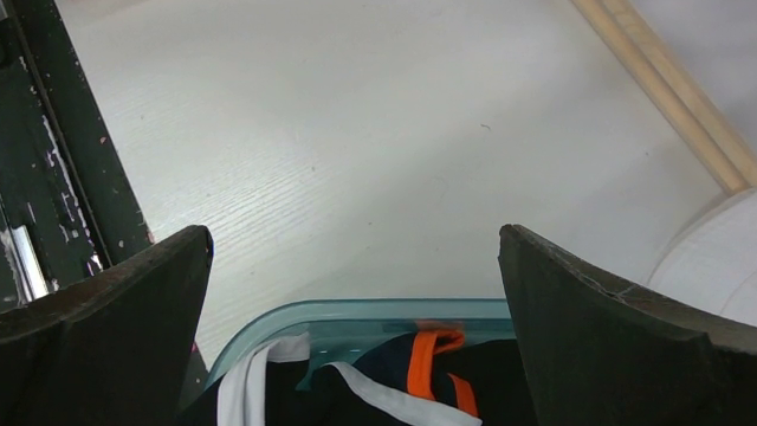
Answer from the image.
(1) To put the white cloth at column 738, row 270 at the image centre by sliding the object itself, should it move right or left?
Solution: left
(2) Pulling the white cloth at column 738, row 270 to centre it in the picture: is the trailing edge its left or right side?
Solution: right
